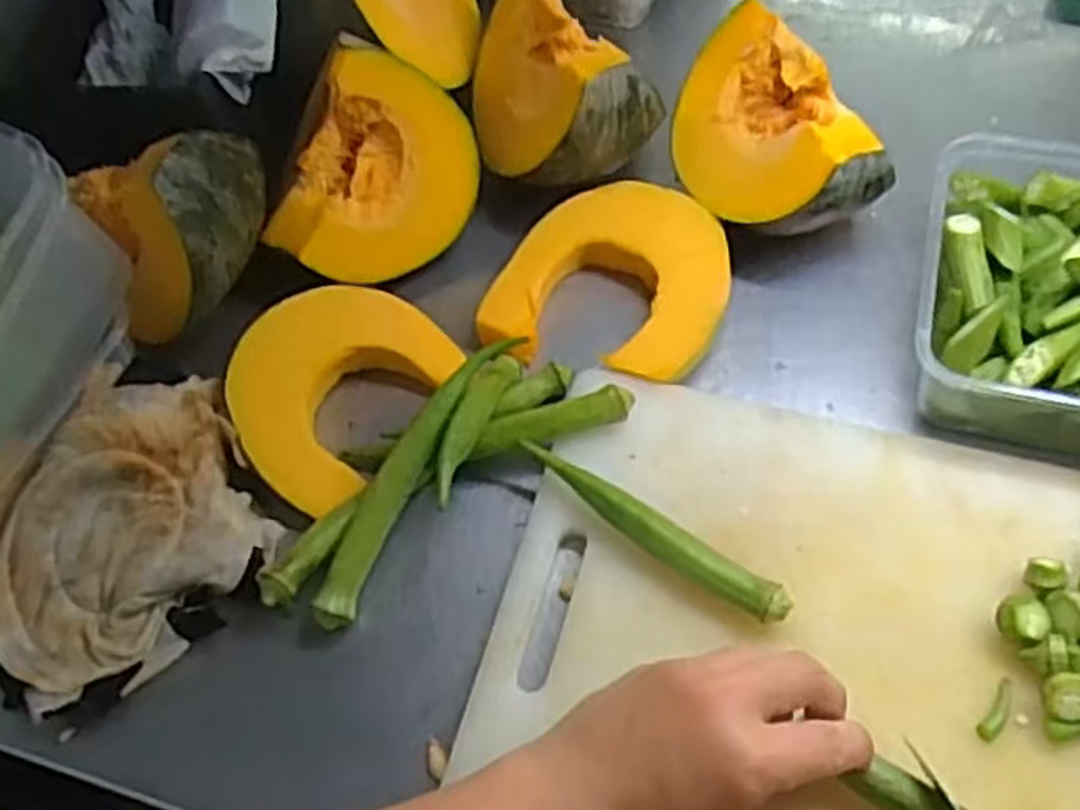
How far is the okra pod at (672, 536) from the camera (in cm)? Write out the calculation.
Edges: (524, 448), (791, 610)
Real size: about 13.9 cm
Size in the image = sqrt((791 - 524)^2 + (610 - 448)^2) = 312 px
Focal length: about 1060 px
Depth = focal length * real size / size in the image = 1060 * 13.9 / 312 = 47.2 cm
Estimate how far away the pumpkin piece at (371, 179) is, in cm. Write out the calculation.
Edges: (414, 68), (338, 283)
Real size: about 12.1 cm
Size in the image = sqrt((414 - 338)^2 + (283 - 68)^2) = 228 px
Depth = focal length * real size / size in the image = 1060 * 12.1 / 228 = 56.3 cm
